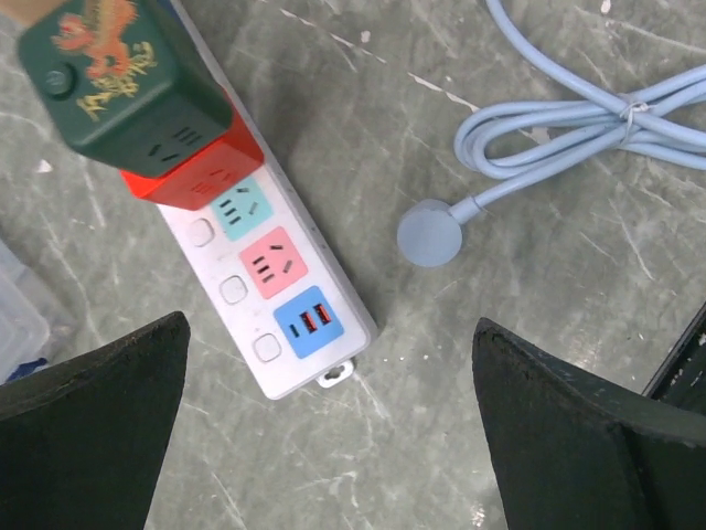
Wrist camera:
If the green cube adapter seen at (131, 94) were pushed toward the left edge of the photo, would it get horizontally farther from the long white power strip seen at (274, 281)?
yes

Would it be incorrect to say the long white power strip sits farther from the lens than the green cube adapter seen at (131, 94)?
no

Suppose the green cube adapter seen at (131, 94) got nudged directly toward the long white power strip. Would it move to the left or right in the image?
right

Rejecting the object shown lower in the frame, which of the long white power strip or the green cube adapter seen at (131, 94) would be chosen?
the green cube adapter

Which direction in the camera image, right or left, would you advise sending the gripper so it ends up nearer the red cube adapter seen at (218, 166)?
left

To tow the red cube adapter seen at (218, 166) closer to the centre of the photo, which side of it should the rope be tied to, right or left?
right

